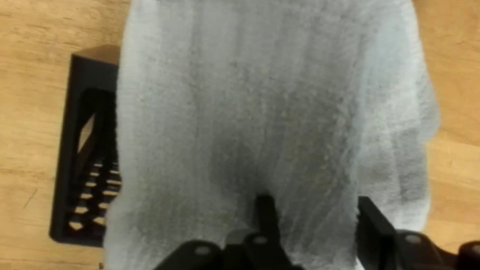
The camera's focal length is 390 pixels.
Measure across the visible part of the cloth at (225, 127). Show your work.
Actual size ≈ 12.4 cm
Endpoints: (117, 118), (425, 145)
Size in the image = √((425 − 117)² + (145 − 118)²) = 309 px
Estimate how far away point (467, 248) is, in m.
0.12
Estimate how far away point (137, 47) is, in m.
0.13
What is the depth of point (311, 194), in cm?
14.3
